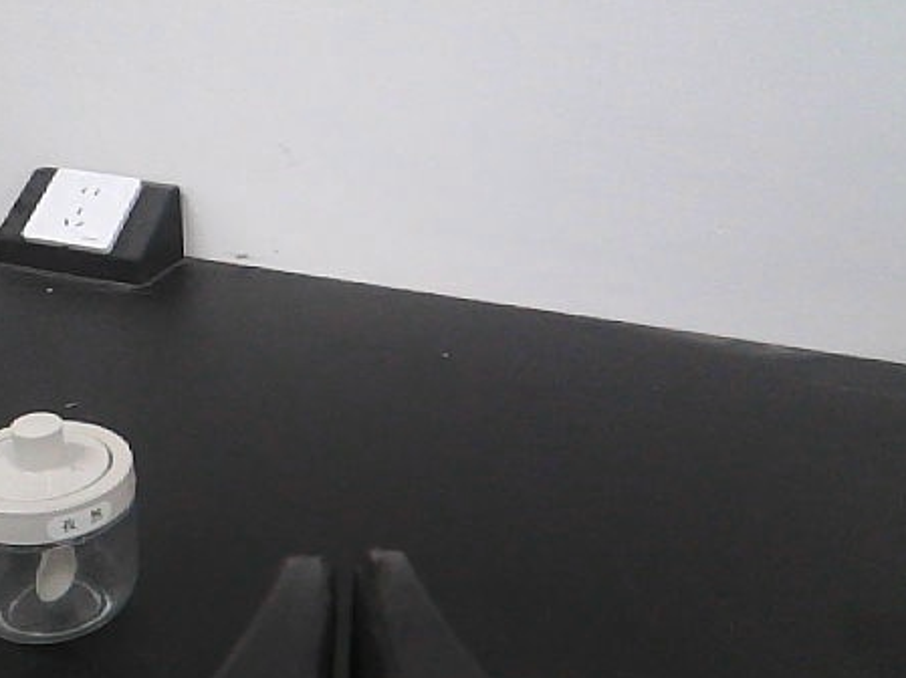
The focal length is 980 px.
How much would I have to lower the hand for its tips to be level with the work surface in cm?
23.9
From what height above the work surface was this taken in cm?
31.9
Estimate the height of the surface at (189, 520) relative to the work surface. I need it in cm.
0.0
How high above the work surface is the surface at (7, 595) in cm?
3.5
